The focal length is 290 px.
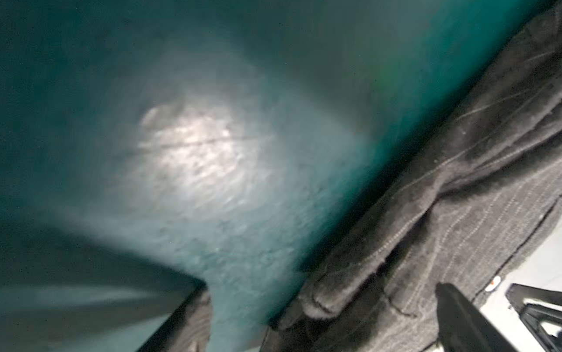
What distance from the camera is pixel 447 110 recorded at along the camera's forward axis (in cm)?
10.3

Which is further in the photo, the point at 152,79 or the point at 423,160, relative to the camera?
the point at 423,160

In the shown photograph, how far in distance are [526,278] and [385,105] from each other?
0.769m

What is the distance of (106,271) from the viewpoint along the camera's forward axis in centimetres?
7.6

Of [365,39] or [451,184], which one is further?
[451,184]

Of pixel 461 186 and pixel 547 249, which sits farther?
pixel 547 249

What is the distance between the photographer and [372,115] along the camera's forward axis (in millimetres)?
84

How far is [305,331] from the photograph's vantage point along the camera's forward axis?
0.143 meters

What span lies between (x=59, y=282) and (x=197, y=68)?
0.173ft

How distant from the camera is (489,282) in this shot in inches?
6.86

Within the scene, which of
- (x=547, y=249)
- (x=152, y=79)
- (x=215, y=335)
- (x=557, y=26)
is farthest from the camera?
(x=547, y=249)

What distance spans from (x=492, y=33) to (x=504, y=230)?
9.7 cm

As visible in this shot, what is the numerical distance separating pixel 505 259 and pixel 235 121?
0.613 feet

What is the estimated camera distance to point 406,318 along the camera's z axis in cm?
12.1

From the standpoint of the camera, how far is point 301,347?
145mm

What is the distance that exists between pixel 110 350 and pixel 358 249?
8.1 cm

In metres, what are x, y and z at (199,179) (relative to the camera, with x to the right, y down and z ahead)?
(-0.018, 0.000, 0.070)

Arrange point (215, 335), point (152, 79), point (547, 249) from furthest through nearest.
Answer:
point (547, 249)
point (215, 335)
point (152, 79)

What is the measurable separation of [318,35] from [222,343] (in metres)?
0.121

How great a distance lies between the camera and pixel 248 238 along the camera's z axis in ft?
0.307

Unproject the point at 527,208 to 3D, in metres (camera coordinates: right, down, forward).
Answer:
(0.125, 0.015, 0.134)

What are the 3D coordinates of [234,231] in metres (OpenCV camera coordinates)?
(-0.012, 0.014, 0.088)

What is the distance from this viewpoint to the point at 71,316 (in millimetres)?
80
